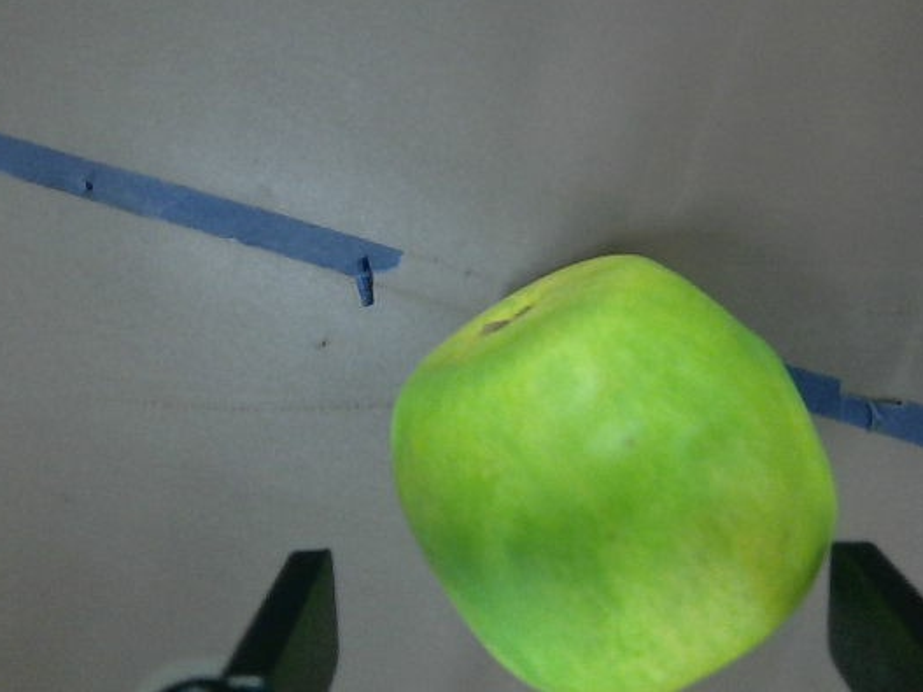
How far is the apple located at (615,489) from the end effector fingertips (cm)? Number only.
4.0
